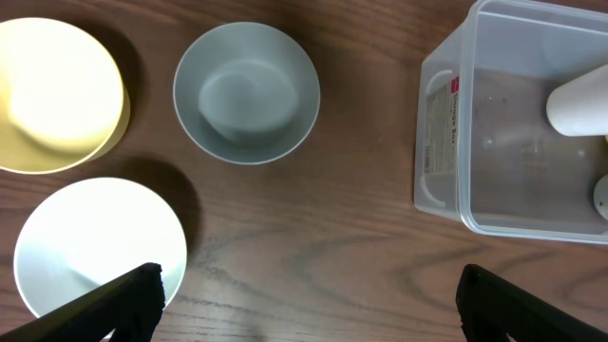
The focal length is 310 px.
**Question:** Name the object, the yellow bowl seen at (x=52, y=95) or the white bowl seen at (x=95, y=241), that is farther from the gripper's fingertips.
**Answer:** yellow bowl

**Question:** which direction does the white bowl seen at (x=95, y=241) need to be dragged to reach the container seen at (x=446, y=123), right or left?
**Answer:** right

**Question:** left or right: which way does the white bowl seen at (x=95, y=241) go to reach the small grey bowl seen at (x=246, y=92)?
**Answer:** right

